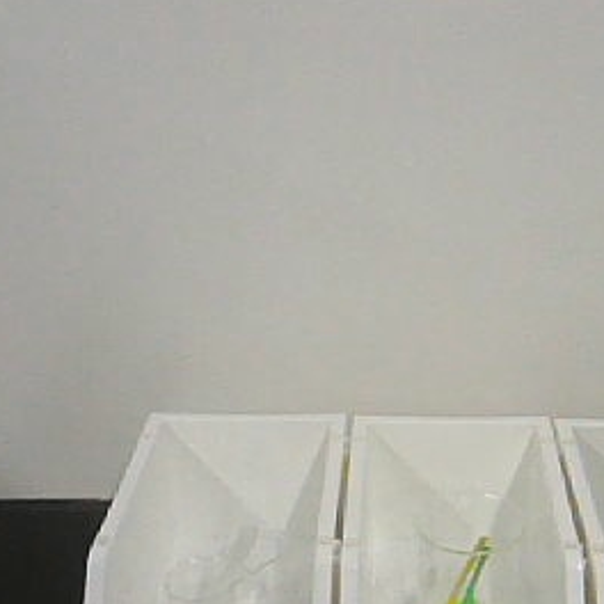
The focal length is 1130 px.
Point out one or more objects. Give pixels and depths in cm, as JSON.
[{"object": "yellow green stirrers", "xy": [461, 602], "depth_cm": 81.6}, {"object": "beaker in middle bin", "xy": [458, 531], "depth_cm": 89.3}]
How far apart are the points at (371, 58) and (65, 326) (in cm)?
32.8
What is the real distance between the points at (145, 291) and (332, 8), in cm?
26.6
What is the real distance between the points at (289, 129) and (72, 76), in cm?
16.4
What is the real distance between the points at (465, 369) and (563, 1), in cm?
29.7
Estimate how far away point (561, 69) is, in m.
0.83
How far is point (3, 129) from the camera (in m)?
0.85
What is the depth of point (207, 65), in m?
0.83
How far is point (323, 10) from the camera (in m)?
0.81
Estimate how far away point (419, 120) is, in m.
0.84
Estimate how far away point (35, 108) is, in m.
0.84
